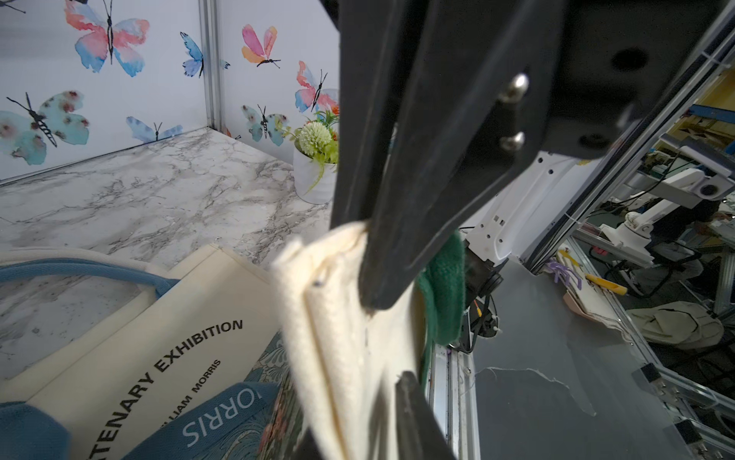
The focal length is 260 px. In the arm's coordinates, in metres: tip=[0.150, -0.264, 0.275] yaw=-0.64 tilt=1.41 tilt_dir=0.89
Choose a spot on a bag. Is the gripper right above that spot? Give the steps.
Bag: pixel (179, 338)
Going straight down, the gripper lands: below the picture
Error right in the picture ≈ -0.172 m
Error up in the picture ≈ 0.135 m
Picture right, in the arm's axes = (cos(yaw), sin(yaw)) = (cos(-0.64), sin(-0.64)) = (0.802, -0.597)
Picture up, in the arm's axes = (-sin(yaw), cos(yaw)) = (0.597, 0.802)
Move = error right · picture right + error up · picture up = -0.172 · (0.802, -0.597) + 0.135 · (0.597, 0.802) = (-0.057, 0.211) m
Goal = tip + move = (0.150, -0.264) + (-0.057, 0.211) = (0.093, -0.053) m
Distance to move = √((-0.057)² + 0.211²) = 0.219 m
Lined up (within 0.02 m)? 0.219 ≥ 0.02, so no
